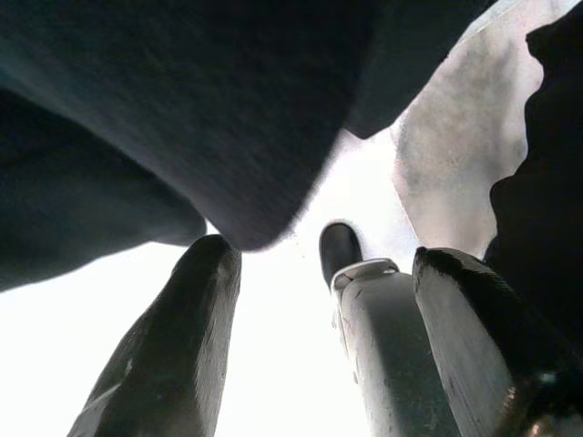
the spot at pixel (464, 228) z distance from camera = 63 centimetres.
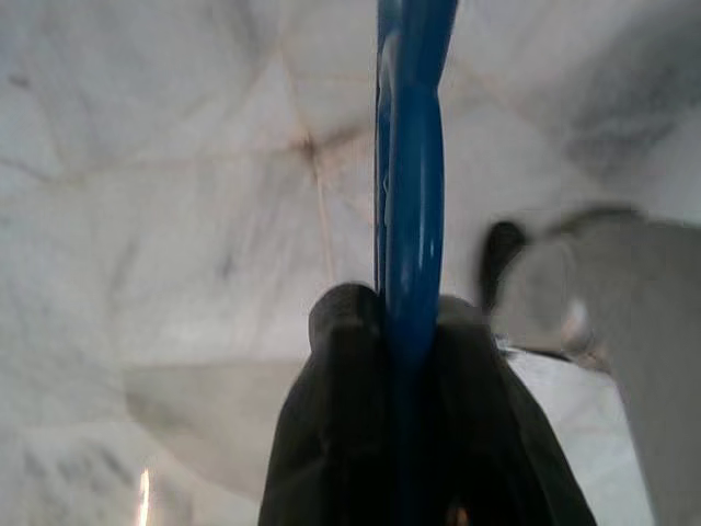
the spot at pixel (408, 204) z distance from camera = 7 centimetres.
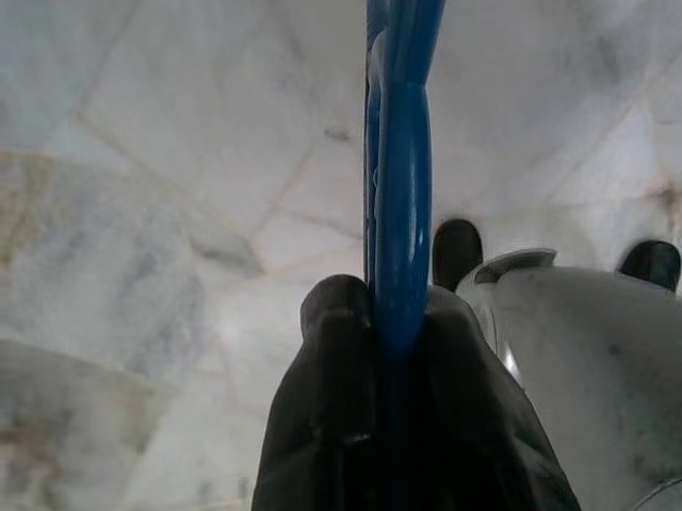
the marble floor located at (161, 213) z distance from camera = 65 centimetres.
